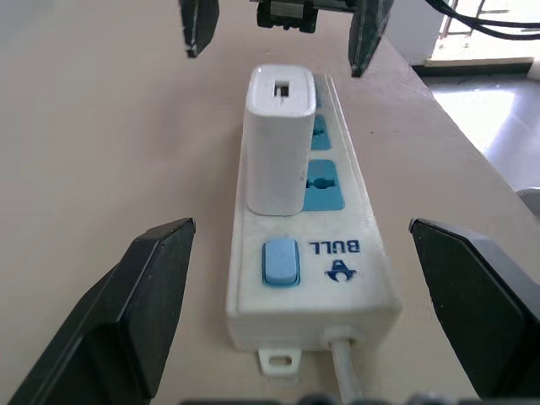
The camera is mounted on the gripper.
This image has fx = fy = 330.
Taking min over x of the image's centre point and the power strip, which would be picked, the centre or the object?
The centre
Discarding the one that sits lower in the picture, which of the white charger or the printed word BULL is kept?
The white charger
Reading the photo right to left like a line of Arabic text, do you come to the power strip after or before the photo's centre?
Before
